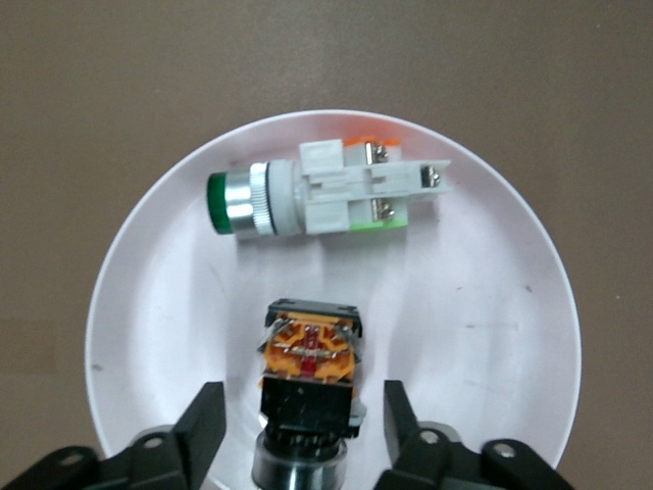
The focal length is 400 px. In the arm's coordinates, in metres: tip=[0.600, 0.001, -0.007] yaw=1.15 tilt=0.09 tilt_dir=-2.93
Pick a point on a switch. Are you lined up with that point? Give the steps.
Switch: pixel (311, 357)
Going straight down, the gripper lands at: (305, 398)
Gap right in the image ~ 0.005 m
Gap up in the image ~ 0.023 m
Image right, in the arm's axes = (cos(yaw), sin(yaw)) = (cos(1.15), sin(1.15)) = (0.408, 0.913)
Image up, in the arm's axes = (-sin(yaw), cos(yaw)) = (-0.913, 0.408)
Move = gap right * image right + gap up * image up = 0.005 * (0.408, 0.913) + 0.023 * (-0.913, 0.408) = (-0.019, 0.014) m
Goal = tip + move = (0.600, 0.001) + (-0.019, 0.014) = (0.581, 0.015) m
Distance to move = sqrt((-0.019)**2 + 0.014**2) = 0.024 m
Lined up (within 0.02 m)? 0.024 >= 0.02, so no
